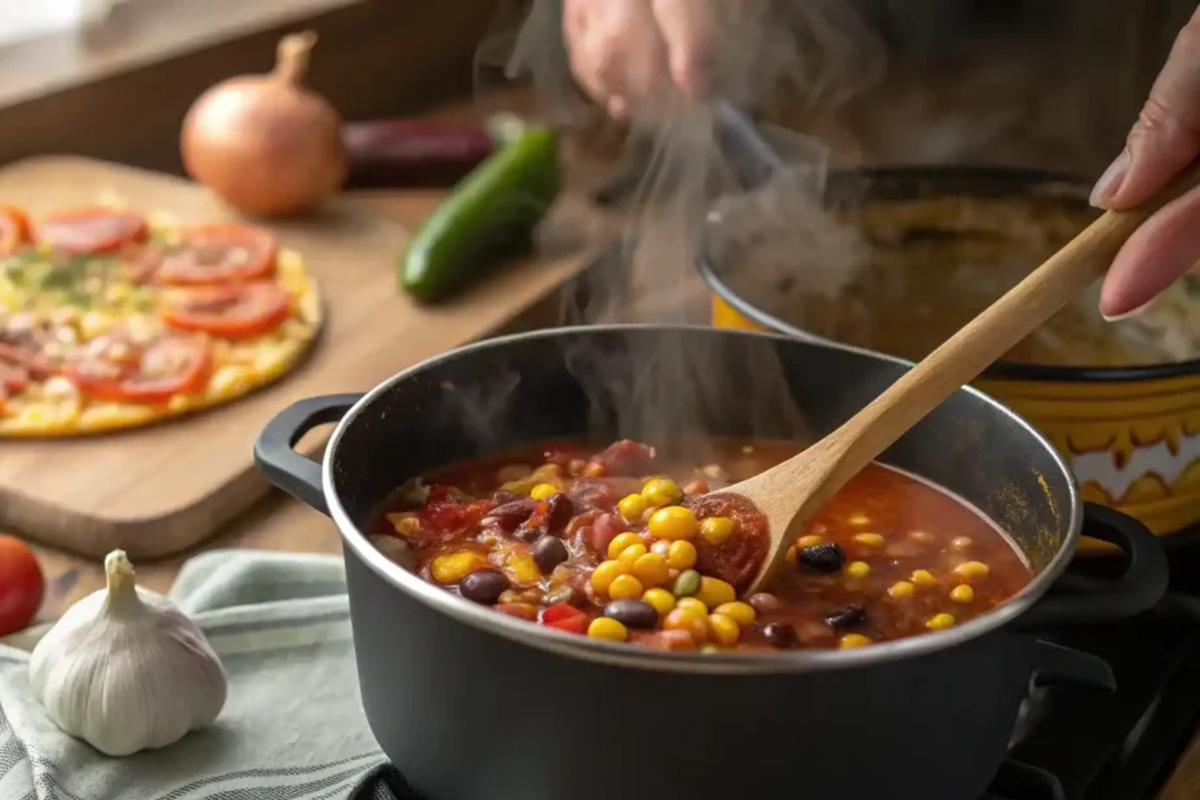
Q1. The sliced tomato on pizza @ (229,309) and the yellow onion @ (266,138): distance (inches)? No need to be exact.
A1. 5 inches

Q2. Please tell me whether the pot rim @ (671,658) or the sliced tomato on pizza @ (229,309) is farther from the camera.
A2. the sliced tomato on pizza

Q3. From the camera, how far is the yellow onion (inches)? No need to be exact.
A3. 44 inches

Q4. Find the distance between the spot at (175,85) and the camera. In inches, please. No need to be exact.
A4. 48 inches

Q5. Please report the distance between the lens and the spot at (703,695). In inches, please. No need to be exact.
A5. 24 inches

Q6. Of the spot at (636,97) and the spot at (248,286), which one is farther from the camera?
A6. the spot at (248,286)

